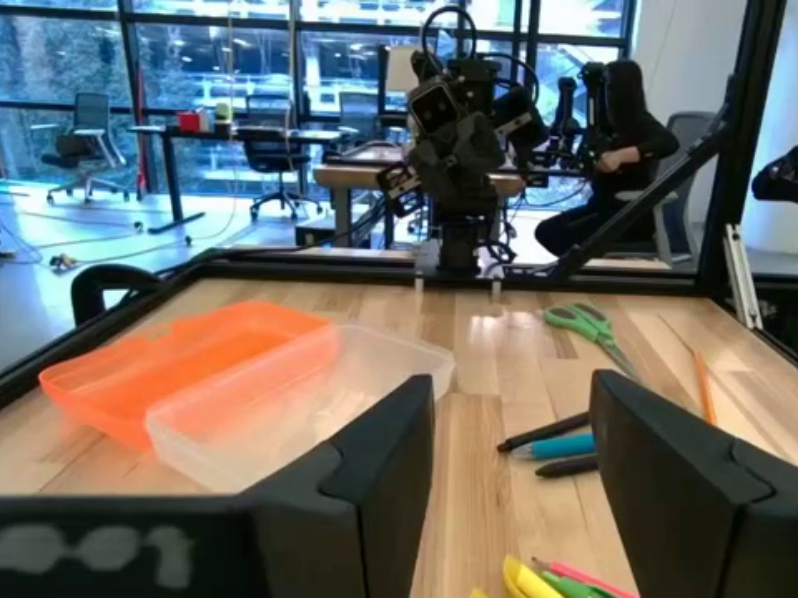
### Approach-axis distance from fingertips to the box located at (251,394), please.
around 294 mm

### Checking alignment with the box located at (251,394): does the arm go left or right?
left

